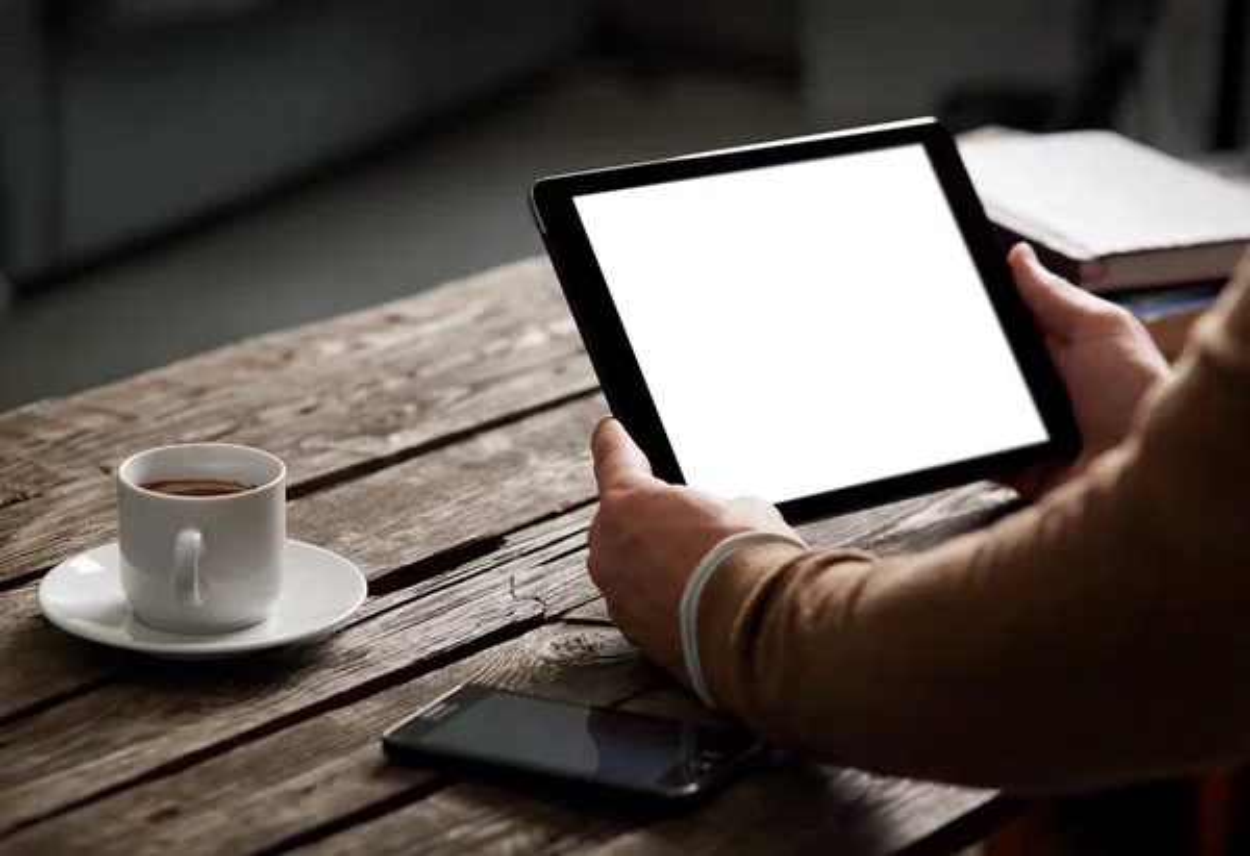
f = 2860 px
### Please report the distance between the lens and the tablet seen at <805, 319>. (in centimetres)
121.0 cm

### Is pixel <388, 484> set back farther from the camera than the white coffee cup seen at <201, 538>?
yep

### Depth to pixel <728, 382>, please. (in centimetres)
117.5 cm

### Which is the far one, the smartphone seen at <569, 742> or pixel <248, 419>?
pixel <248, 419>

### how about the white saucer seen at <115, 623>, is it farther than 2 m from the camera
nope

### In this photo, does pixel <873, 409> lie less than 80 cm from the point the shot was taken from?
nope

